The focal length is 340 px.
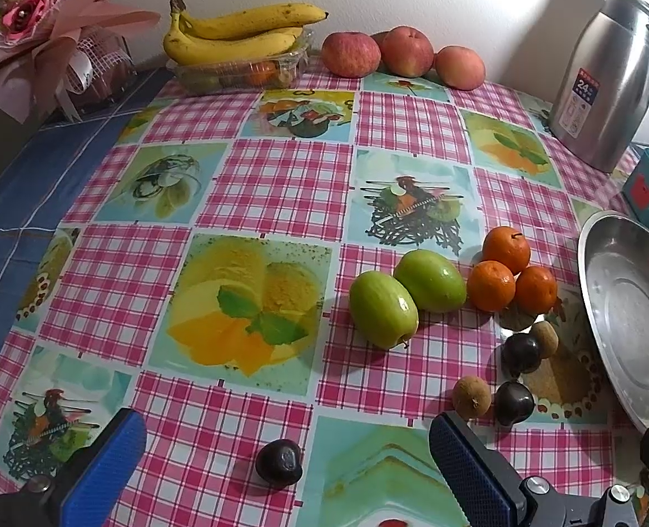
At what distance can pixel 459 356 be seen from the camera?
0.713ft

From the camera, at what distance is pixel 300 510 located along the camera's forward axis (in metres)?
0.16

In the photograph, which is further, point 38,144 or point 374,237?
point 38,144

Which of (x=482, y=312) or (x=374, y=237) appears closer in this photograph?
(x=482, y=312)

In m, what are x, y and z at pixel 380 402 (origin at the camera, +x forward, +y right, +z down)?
(0.199, 0.037, 0.086)

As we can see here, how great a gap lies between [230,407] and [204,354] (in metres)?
0.04

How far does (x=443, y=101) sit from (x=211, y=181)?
0.31 meters

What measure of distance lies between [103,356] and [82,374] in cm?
2.4

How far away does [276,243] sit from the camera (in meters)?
0.27

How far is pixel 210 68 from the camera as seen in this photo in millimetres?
373

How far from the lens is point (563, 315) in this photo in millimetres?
236

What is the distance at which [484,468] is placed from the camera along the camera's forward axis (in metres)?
0.07

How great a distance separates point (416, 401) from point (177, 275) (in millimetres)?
198

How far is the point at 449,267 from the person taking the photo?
0.22 meters

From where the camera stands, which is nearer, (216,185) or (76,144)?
(216,185)

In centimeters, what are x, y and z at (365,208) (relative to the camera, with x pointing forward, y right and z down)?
(28.9, 3.5, -4.7)

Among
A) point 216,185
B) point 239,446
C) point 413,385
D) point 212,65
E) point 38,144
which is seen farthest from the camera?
point 38,144

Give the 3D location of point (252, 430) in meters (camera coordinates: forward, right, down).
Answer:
(0.187, -0.043, 0.101)

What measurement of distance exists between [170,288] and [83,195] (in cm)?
19.5

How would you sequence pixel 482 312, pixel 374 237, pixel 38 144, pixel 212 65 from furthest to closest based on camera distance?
pixel 38 144
pixel 212 65
pixel 374 237
pixel 482 312

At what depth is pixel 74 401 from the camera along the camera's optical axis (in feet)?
0.61

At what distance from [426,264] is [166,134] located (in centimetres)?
32.8

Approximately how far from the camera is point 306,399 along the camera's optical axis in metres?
0.20
